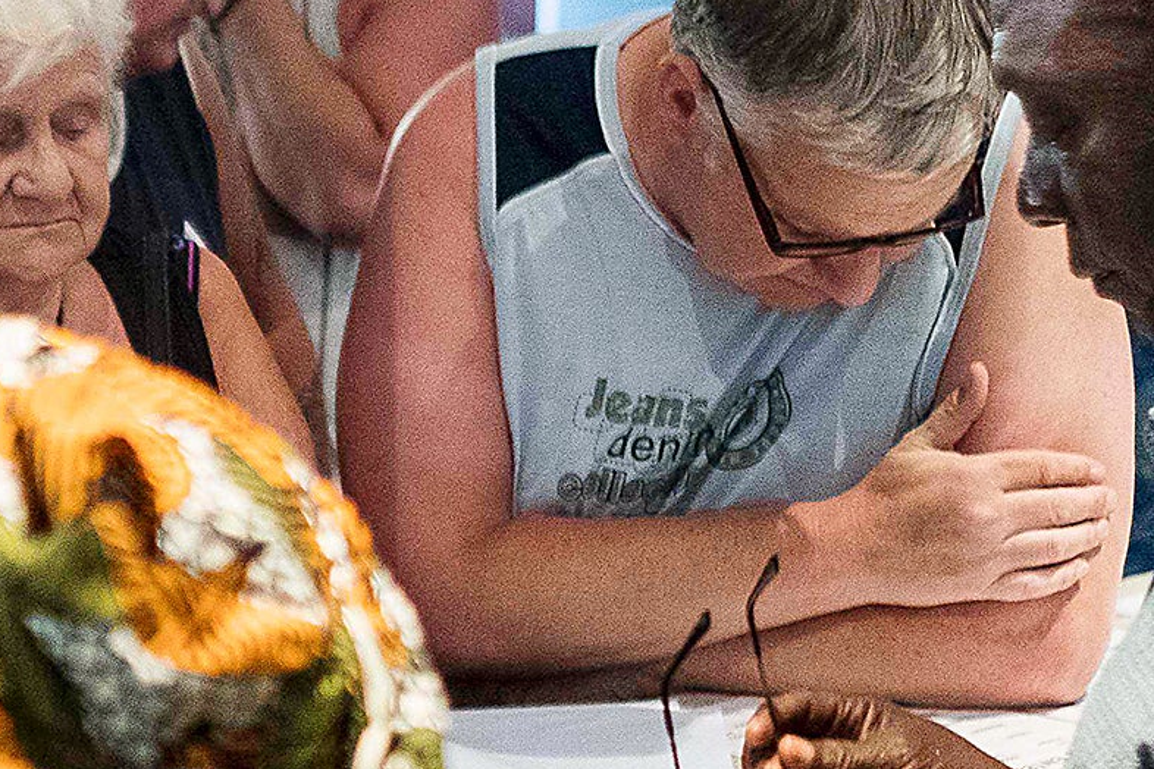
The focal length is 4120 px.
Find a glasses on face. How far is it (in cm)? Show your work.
Pixel: (852, 241)
Endpoints: (746, 187), (981, 216)
Size in pixels = sqrt((981 - 746)^2 + (216 - 187)^2) = 237 px
Physical size: about 12.8 cm
Depth = focal length * physical size / size in pixels = 4120 * 12.8 / 237 = 222.5 cm
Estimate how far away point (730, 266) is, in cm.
220.3
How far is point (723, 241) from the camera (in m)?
2.191
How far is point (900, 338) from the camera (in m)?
2.270
